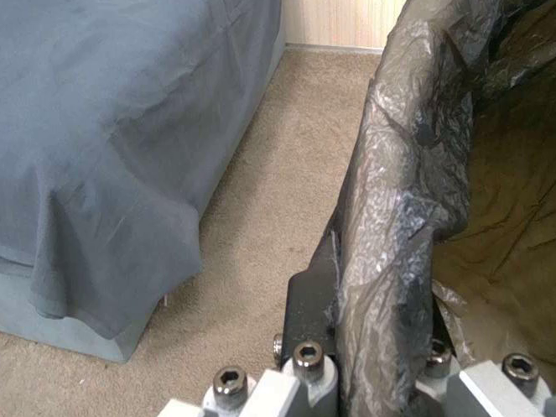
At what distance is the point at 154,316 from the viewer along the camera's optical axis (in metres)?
0.62

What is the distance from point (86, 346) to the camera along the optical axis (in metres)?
0.56

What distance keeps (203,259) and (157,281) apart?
0.723ft

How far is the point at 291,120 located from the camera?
2.876ft

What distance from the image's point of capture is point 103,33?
498mm

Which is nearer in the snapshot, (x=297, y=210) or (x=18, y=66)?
(x=18, y=66)

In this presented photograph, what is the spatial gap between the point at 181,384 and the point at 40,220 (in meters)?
0.25

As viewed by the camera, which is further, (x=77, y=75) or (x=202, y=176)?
(x=202, y=176)

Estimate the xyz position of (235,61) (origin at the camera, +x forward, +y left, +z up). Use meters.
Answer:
(0.653, 0.064, 0.171)

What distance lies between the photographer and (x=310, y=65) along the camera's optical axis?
101.2 centimetres

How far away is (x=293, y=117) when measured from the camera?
2.902 feet

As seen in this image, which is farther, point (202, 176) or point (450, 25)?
point (202, 176)

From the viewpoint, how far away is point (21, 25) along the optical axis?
1.745ft

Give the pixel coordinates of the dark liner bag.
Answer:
[420,174]

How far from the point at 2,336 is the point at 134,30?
0.40 meters

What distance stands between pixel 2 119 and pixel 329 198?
47.3cm

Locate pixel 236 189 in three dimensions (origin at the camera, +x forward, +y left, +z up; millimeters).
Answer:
(775, 74, 26)

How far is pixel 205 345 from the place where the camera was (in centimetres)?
57.8
